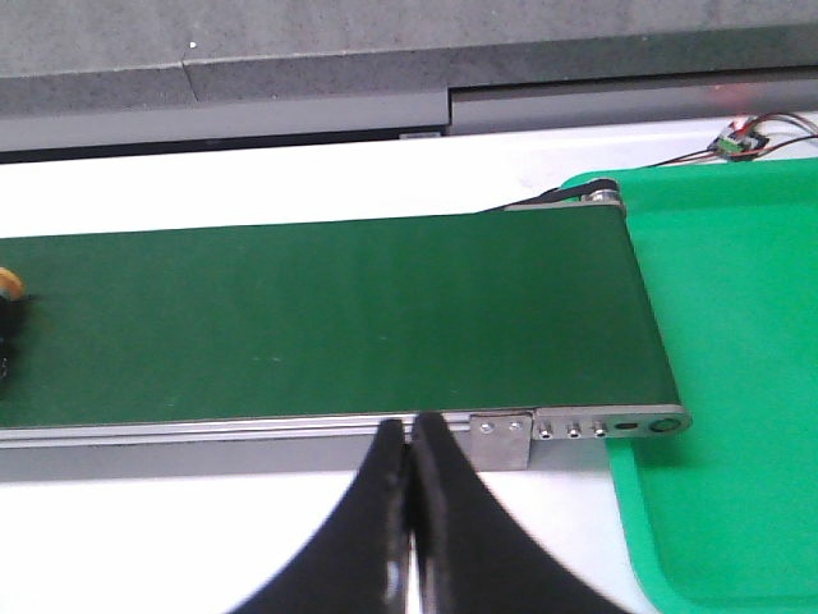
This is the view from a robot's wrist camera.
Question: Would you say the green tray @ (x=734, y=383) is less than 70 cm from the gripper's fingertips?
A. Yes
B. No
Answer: A

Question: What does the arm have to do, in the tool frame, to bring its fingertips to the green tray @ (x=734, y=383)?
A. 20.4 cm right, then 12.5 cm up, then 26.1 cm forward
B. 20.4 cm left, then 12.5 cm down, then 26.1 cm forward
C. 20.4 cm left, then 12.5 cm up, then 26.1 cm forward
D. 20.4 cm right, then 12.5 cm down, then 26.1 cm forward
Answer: D

